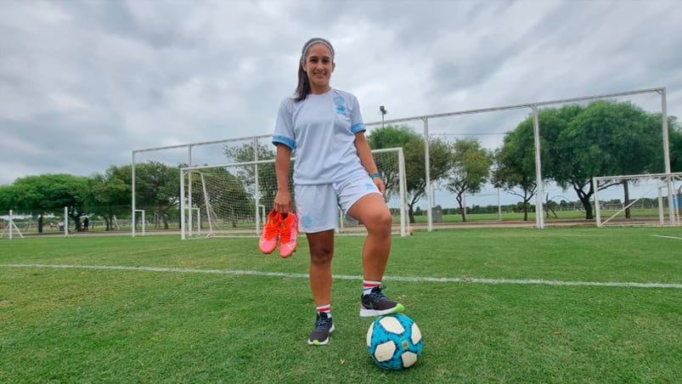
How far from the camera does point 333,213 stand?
6.66 ft

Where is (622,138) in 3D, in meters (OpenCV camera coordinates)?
(12.10, -2.31, 14.74)

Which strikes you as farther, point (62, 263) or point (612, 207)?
point (612, 207)

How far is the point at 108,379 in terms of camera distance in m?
1.60

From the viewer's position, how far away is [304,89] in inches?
85.1

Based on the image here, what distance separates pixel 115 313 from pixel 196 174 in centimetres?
1253

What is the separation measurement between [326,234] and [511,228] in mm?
12240

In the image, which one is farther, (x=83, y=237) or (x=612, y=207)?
(x=83, y=237)

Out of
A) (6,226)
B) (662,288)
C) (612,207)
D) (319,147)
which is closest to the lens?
(319,147)

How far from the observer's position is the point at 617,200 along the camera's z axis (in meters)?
14.0

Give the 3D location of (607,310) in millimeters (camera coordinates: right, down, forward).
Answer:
(1775, 789, 2287)

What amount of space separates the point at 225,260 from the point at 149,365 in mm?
3600

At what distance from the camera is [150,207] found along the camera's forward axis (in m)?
28.7

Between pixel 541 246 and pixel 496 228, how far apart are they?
7141 mm

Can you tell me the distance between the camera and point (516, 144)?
1900cm

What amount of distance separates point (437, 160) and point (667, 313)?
61.0 ft

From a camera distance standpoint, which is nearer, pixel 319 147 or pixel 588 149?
pixel 319 147

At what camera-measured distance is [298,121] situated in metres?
2.10

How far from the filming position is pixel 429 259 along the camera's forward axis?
4.73 meters

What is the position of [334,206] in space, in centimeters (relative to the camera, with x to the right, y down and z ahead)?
(-4, 8, 204)

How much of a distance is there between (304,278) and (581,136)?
1694 cm

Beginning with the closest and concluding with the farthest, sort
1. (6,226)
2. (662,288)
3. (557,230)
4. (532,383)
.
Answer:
(532,383)
(662,288)
(557,230)
(6,226)

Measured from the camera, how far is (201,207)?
1504 centimetres
